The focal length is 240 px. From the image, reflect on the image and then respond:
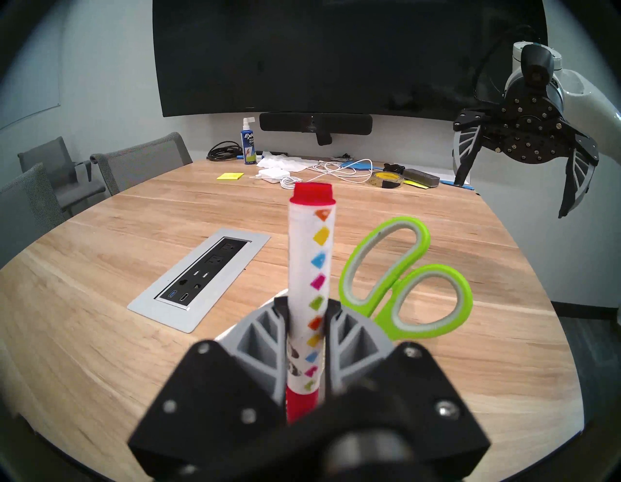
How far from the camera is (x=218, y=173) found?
0.883 meters

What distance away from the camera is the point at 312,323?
102 mm

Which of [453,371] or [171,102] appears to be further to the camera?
[171,102]

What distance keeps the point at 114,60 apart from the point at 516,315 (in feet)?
6.889

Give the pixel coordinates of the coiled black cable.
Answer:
(224,153)

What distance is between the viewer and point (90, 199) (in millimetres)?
1646

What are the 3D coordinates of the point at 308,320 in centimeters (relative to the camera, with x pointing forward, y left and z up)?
(10.1, 0.0, -3.5)

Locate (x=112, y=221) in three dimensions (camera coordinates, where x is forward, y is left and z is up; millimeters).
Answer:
(541, 505, 46)

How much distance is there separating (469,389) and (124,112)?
1.963m

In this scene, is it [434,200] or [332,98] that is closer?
[434,200]

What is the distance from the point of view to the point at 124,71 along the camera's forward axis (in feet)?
3.721

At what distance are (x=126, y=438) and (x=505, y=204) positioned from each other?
138.6cm

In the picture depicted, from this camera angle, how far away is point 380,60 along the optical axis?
0.754 meters

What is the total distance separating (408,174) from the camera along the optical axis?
80.7cm

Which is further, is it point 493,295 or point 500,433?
point 493,295

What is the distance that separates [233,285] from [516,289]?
454 mm

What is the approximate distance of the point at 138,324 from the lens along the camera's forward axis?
0.920 feet

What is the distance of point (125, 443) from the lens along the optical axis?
0.157 m

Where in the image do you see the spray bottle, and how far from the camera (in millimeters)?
[248, 144], 969 millimeters
